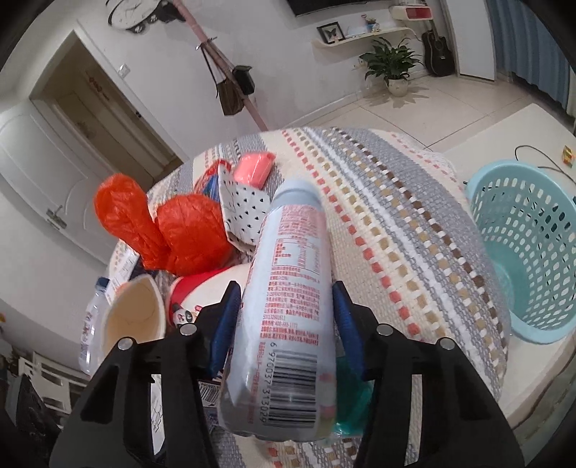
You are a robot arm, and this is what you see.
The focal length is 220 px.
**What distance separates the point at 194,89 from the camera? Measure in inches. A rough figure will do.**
It's 49 in away.

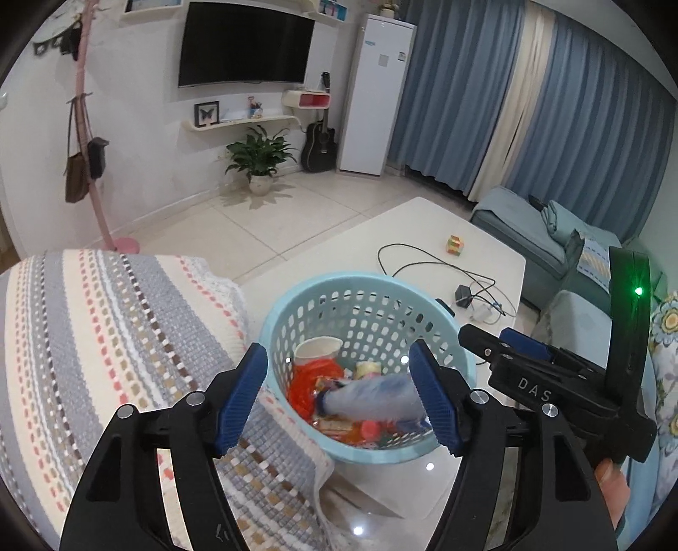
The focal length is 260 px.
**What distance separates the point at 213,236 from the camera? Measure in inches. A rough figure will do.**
It's 56 in away.

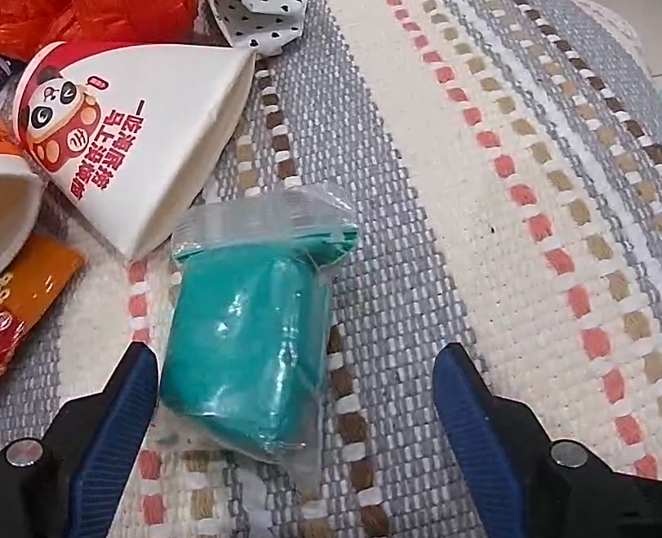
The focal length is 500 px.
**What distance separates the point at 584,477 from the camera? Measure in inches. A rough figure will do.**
It's 3 in away.

